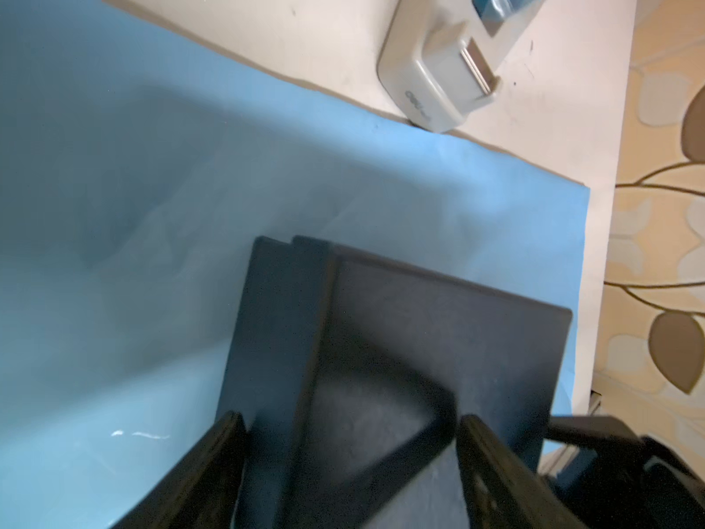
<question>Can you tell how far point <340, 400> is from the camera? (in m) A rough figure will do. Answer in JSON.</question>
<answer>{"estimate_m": 0.08}</answer>
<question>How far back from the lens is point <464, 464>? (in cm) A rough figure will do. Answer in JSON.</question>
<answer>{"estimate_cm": 9}</answer>
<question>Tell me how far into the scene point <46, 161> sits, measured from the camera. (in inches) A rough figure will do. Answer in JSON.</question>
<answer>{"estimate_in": 4}</answer>
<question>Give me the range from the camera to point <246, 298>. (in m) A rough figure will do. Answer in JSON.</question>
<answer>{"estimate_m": 0.12}</answer>
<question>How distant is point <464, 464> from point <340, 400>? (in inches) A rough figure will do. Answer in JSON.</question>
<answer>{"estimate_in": 2}</answer>
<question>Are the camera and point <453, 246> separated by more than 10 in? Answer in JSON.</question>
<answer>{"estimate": false}</answer>
